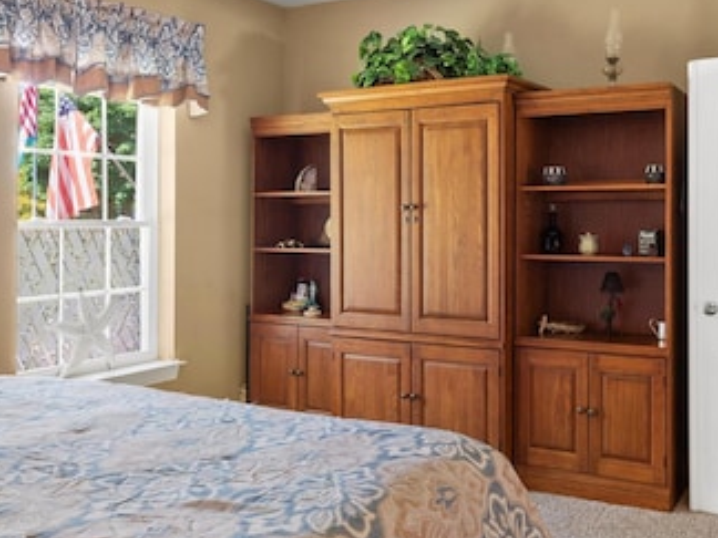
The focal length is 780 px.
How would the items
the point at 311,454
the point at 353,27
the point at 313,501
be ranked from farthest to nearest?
the point at 353,27
the point at 311,454
the point at 313,501

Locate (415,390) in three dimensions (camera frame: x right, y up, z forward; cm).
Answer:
(30, -62, 407)

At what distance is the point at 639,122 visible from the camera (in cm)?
384

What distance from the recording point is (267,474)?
1752 mm

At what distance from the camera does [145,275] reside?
179 inches

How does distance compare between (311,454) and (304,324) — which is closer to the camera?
(311,454)

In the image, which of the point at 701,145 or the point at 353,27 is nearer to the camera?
the point at 701,145

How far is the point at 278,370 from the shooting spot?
4799 millimetres

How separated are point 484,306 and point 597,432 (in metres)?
0.80

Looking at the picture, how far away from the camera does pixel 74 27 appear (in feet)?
12.6

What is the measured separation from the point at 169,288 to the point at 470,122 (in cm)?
192

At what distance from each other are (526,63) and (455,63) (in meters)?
0.52

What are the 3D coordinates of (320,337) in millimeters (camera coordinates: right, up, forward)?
(-202, -383, 4598)

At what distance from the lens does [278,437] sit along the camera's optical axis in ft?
6.75

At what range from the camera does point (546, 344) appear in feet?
12.3

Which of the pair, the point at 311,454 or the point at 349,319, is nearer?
the point at 311,454

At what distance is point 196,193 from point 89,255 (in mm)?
668

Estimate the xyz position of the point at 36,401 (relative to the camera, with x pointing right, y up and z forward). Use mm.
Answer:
(-950, -389, 2581)

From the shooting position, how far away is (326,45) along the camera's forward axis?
5.04 m

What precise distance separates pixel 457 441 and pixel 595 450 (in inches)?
77.0

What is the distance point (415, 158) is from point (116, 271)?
1.71 meters

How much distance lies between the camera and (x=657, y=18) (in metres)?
3.82

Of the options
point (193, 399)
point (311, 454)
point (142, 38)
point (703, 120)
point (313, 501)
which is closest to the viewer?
point (313, 501)
